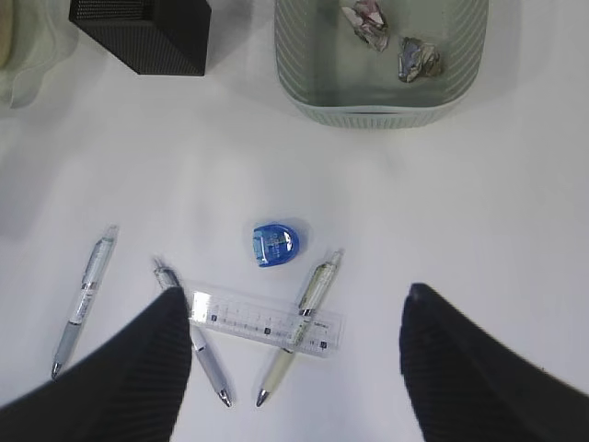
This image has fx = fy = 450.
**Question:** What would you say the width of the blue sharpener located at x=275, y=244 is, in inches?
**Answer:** 1.7 inches

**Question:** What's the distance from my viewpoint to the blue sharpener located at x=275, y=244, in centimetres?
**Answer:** 39.9 centimetres, roughly.

